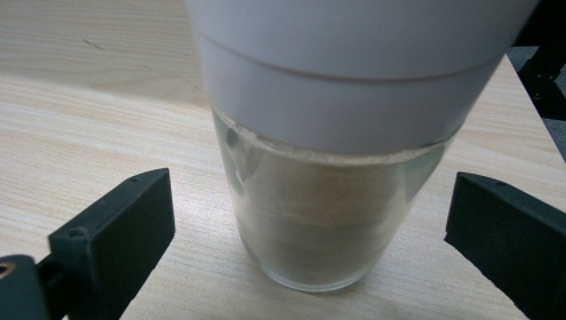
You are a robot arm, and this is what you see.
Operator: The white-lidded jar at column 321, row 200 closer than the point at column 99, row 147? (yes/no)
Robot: yes
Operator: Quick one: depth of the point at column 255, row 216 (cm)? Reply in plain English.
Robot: Seen from the camera, the point at column 255, row 216 lies at a depth of 6.7 cm.
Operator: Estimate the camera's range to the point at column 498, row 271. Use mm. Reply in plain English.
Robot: The point at column 498, row 271 lies at roughly 68 mm from the camera.
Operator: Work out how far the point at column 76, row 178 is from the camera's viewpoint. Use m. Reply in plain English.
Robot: Along the camera's viewing axis, the point at column 76, row 178 is 0.131 m out.
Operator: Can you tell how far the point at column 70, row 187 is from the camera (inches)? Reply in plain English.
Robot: Looking through the camera, the point at column 70, row 187 is about 5.0 in away.
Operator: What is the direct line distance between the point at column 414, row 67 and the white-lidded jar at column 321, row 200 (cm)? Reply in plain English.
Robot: Straight-line distance, the point at column 414, row 67 to the white-lidded jar at column 321, row 200: 2.9 cm.
